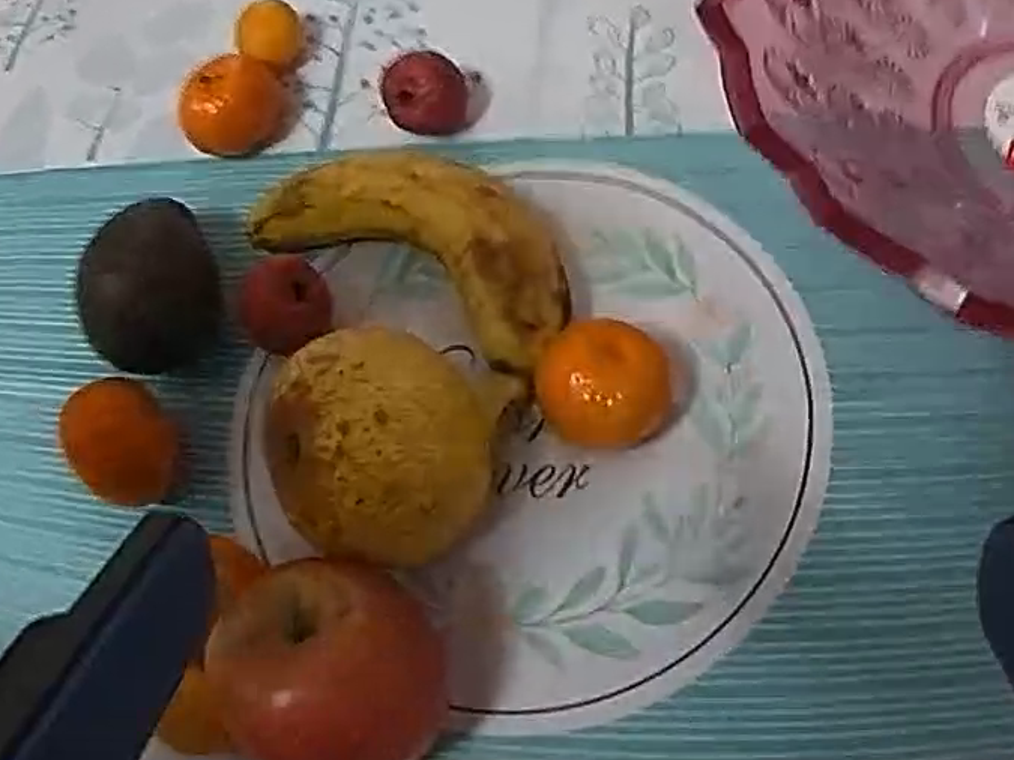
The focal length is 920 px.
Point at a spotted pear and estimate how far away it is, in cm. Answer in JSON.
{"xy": [377, 443], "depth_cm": 23.6}
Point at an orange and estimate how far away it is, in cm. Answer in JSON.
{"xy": [606, 382], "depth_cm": 26.8}
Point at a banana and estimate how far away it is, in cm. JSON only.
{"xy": [442, 232], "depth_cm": 30.7}
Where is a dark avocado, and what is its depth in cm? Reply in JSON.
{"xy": [146, 284], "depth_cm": 28.7}
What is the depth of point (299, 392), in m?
0.245
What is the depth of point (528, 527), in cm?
27.7
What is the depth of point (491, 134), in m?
0.364
